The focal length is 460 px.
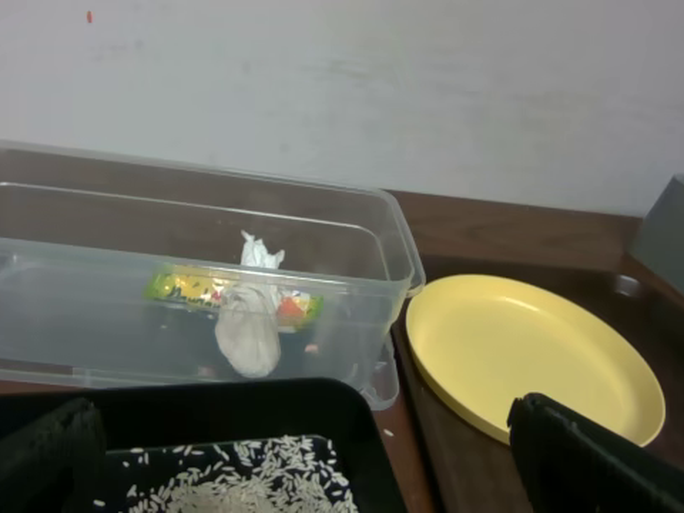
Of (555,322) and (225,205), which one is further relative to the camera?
(555,322)

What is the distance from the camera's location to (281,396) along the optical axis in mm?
264

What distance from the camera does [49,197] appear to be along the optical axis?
1.134ft

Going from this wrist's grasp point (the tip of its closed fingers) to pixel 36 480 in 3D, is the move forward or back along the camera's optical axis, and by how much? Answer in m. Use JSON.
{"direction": "back", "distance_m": 0.026}

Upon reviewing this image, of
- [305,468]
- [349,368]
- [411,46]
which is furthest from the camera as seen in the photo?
[411,46]

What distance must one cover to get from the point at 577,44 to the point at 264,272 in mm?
523

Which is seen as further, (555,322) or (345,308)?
(555,322)

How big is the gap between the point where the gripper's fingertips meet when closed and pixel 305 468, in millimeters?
188

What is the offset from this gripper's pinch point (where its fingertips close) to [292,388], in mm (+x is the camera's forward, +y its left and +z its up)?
(170, 20, -42)

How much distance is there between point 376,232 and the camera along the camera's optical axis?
1.157 ft

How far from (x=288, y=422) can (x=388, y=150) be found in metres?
0.420

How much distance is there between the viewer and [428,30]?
0.539 meters

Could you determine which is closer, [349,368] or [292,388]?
[292,388]

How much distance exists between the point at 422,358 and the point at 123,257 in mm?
211

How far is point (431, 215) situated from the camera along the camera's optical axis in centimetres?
58.9

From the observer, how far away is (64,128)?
1.790ft

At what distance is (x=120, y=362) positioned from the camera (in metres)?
0.282

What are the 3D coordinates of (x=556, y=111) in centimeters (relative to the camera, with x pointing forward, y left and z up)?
(60.8, -27.0, 18.3)

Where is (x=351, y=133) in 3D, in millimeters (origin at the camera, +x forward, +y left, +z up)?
(590, -10, 156)

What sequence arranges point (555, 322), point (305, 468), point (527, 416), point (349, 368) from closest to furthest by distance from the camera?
point (527, 416), point (305, 468), point (349, 368), point (555, 322)

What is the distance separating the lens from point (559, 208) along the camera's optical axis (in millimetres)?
682

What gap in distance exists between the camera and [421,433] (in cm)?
29.5

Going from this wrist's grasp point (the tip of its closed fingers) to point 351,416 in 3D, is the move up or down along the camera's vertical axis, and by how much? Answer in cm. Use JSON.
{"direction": "down", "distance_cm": 5.9}

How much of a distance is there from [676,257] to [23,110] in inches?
30.51

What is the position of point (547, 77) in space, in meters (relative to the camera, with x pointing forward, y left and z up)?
(0.584, -0.250, 0.218)

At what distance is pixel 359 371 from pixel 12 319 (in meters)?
0.217

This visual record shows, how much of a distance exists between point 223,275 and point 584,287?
39.2 cm
